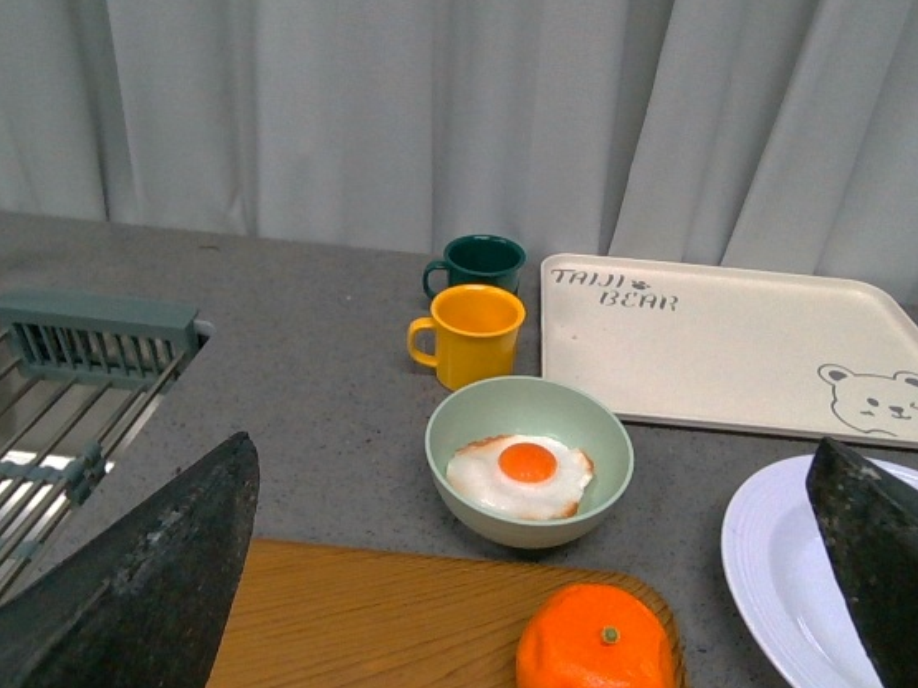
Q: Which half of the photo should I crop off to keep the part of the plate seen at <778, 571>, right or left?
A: left
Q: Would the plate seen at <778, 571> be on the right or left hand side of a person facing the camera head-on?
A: left
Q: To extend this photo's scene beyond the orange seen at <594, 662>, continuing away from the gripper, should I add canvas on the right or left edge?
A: right
